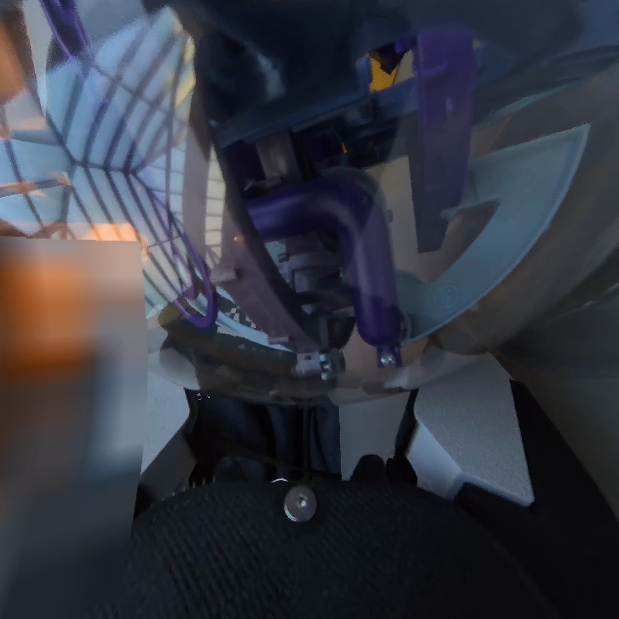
depth at the surface at (303, 420) = 14 inches
the surface at (161, 406) camera range = 3 inches
the surface at (380, 479) range from camera = 2 inches
